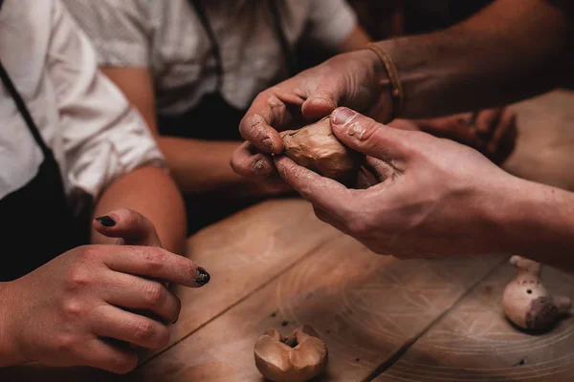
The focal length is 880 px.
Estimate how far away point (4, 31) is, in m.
0.708
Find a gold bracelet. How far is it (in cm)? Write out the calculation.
Position in the image: (392, 79)
Opposite edges: (379, 45), (400, 112)
Apparent size = √((400 - 379)² + (112 - 45)²) = 70 px
True size ≈ 6.1 cm
Depth = focal length · true size / apparent size = 880 · 6.1 / 70 = 76.7 cm
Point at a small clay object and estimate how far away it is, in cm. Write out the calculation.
Position in the image: (322, 151)
Opposite edges: (284, 131), (358, 171)
Apparent size = √((358 - 284)² + (171 - 131)²) = 84 px
True size ≈ 5.9 cm
Depth = focal length · true size / apparent size = 880 · 5.9 / 84 = 61.8 cm
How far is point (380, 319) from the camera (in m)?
0.663
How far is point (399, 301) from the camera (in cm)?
68.3
